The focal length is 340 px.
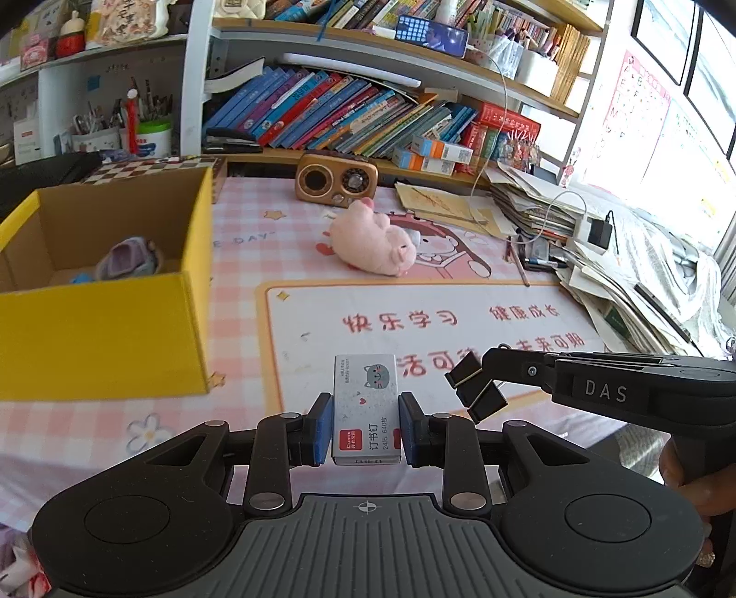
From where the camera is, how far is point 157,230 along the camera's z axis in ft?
1.111

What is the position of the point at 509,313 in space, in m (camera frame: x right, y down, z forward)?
(0.190, -0.006, 0.437)

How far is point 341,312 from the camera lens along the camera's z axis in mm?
366

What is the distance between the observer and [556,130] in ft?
2.667

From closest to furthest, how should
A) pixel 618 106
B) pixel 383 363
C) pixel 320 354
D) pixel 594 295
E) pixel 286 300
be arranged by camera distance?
pixel 383 363 < pixel 320 354 < pixel 286 300 < pixel 594 295 < pixel 618 106

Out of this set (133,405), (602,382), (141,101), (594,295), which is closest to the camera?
(602,382)

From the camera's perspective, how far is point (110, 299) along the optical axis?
16.5 cm

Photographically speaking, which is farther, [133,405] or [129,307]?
[133,405]

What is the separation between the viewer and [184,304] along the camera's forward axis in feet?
0.624

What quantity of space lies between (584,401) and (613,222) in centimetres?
83.2

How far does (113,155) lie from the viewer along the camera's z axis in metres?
0.571

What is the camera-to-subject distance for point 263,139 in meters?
0.656

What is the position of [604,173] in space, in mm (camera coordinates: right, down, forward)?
(1055, -649, 1171)

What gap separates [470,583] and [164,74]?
1.030 meters

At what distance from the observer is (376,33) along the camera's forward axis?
0.510 metres

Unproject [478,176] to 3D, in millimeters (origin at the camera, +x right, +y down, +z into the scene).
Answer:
(259, -336, 738)

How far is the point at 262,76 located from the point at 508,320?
2.195 ft

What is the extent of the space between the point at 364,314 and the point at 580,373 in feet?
0.902

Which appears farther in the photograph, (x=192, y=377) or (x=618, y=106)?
(x=618, y=106)

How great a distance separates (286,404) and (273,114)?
2.093 ft

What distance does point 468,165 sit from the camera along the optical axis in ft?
2.601

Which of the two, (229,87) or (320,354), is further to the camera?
(229,87)

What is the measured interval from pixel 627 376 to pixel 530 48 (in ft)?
2.837
